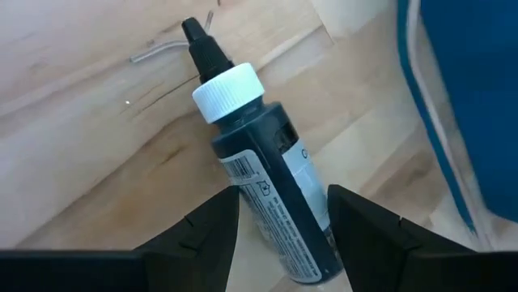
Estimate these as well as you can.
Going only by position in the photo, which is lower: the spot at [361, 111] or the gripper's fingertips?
the gripper's fingertips
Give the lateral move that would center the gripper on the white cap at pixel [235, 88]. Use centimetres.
2.0 cm left
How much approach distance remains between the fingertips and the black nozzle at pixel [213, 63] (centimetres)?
1.0 cm
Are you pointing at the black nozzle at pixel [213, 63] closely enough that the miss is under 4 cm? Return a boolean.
false
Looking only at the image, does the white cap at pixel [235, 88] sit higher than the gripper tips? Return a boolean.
true
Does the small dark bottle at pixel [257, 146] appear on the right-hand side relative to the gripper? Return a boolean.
false
